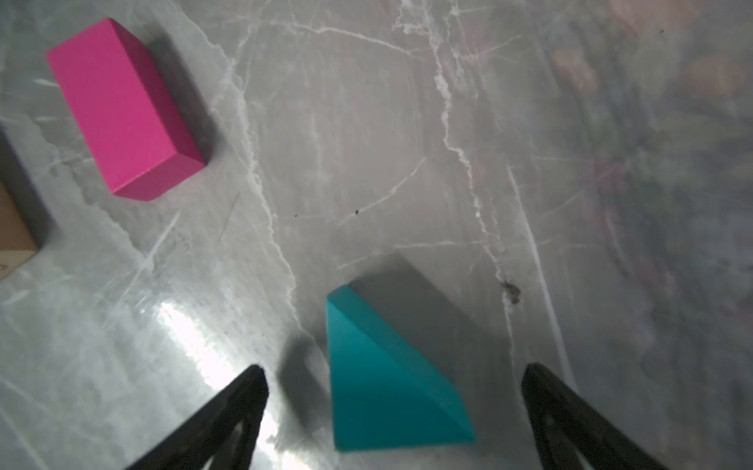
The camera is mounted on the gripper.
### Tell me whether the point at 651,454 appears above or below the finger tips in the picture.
The point at 651,454 appears below the finger tips in the picture.

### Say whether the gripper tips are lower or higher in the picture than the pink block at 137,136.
The gripper tips are lower in the picture.

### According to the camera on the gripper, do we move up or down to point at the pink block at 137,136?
Seen from the hand camera, aiming at the pink block at 137,136 calls for a shift up.

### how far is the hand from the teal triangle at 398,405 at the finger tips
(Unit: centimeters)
The Euclidean distance from the gripper fingertips to the teal triangle at 398,405 is 1.6 centimetres.

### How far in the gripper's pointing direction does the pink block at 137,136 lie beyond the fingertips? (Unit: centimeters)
The forward offset of the pink block at 137,136 from the gripper's fingertips along the gripper's pointing direction is 3.9 centimetres.

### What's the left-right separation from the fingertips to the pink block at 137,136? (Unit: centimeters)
Measured left/right from the fingertips, the pink block at 137,136 sits 9.6 centimetres left.

